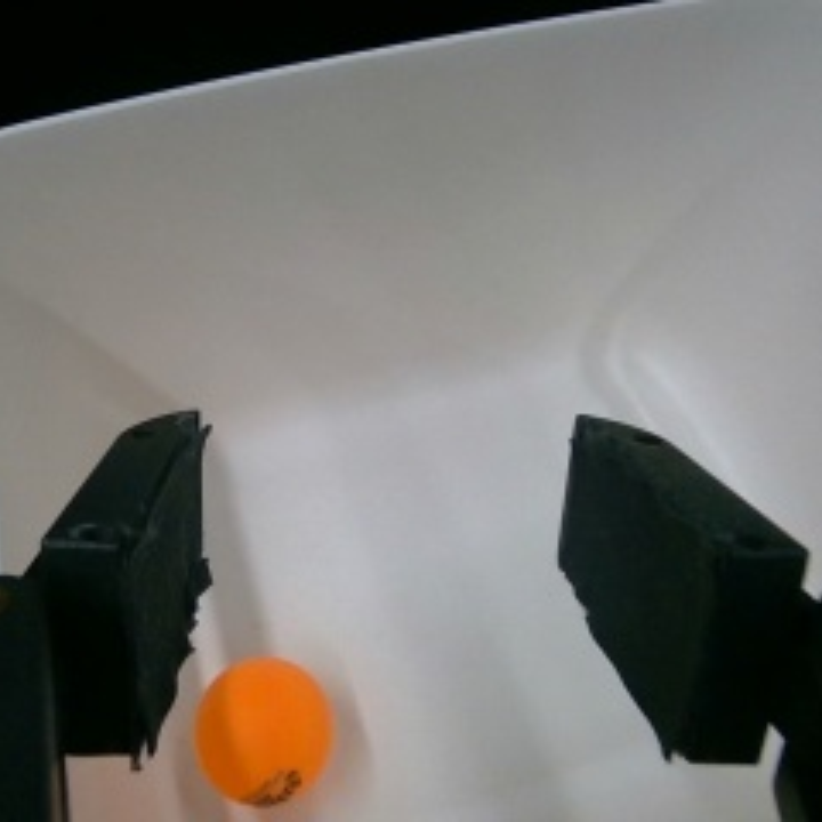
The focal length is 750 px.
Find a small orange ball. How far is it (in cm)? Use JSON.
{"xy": [265, 731], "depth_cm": 21.9}
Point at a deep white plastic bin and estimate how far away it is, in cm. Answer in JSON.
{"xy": [443, 220], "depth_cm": 23.4}
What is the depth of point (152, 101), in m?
0.173
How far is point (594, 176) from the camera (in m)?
0.235
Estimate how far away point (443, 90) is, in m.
0.195
